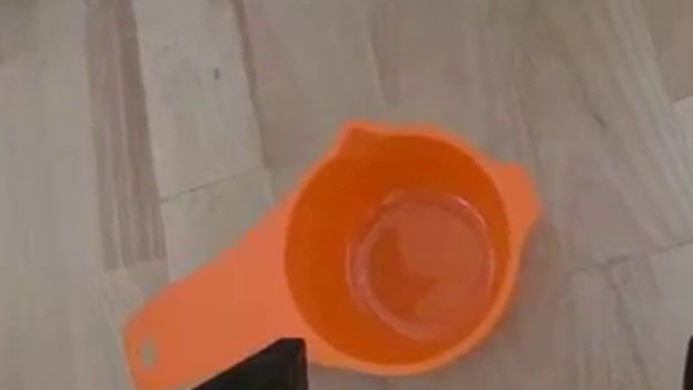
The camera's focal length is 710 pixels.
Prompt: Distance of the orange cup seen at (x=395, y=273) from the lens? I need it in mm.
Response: 237

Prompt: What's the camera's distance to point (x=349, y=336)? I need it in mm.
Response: 213

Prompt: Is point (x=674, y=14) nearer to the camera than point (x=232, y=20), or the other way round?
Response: point (x=674, y=14)

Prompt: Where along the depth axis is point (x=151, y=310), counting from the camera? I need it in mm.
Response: 233

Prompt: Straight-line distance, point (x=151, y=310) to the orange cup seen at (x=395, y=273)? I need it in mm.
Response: 80

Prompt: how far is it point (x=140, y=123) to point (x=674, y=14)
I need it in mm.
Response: 201

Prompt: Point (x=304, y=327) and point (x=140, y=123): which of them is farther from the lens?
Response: point (x=140, y=123)

